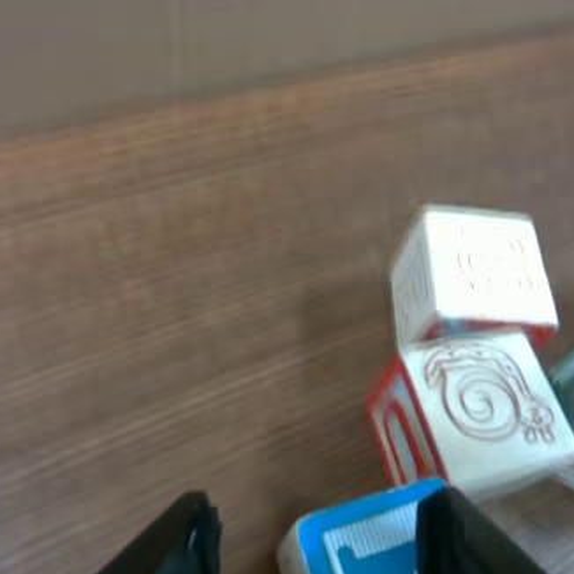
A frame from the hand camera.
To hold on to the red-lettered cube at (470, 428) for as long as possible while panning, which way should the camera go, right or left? Right
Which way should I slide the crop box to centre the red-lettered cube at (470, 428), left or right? Right
